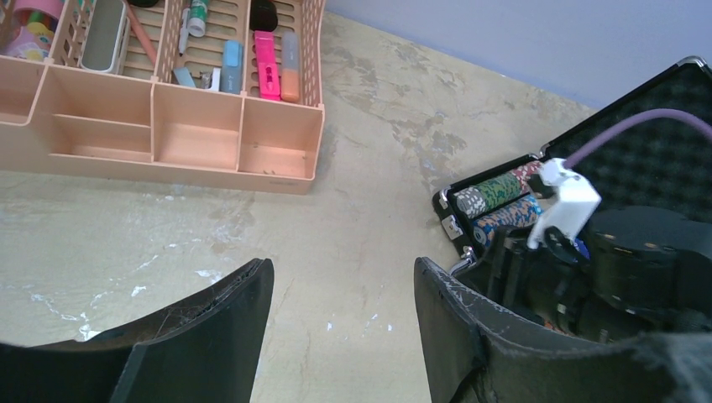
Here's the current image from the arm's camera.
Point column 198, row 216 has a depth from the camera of 39 centimeters.
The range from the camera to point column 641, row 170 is 47 centimeters.
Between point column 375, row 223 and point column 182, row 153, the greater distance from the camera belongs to point column 375, row 223.
